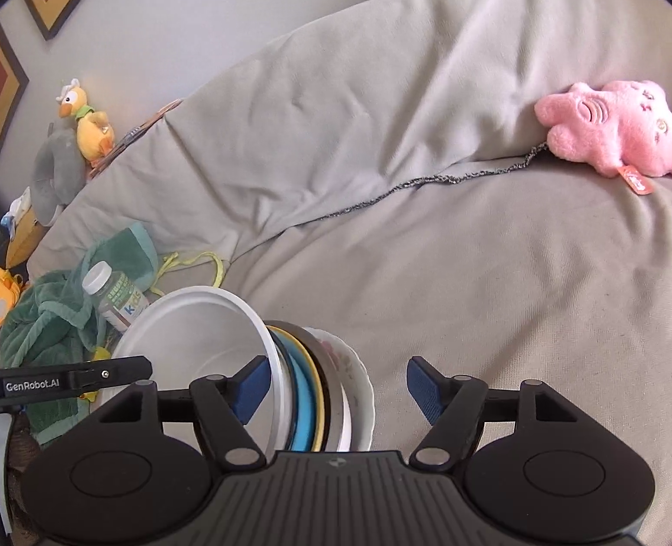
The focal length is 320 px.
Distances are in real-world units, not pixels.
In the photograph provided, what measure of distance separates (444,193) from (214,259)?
425mm

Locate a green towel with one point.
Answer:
(43, 314)

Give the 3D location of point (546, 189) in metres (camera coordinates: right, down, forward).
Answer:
(0.254, -0.104, 0.323)

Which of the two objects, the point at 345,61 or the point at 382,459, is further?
the point at 345,61

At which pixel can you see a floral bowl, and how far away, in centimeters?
[359,383], 23.0 centimeters

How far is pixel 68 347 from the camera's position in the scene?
509 millimetres

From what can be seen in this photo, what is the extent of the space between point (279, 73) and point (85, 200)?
0.610 m

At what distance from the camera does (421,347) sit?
26.7cm

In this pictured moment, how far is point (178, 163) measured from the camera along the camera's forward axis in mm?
525

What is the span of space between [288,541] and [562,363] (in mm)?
244

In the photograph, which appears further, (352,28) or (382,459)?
(352,28)

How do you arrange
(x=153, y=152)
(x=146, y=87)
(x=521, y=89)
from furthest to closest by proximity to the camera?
(x=146, y=87) → (x=153, y=152) → (x=521, y=89)

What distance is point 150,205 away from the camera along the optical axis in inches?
23.35

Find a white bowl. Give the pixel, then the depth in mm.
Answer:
(195, 335), 189 mm

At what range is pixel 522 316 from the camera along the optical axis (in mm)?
239

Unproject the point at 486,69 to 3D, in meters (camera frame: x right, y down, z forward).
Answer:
(0.196, -0.269, 0.329)

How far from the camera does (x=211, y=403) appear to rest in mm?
76

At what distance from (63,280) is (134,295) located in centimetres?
47.9

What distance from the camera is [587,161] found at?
11.85 inches

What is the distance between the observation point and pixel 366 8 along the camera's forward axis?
12.63 inches
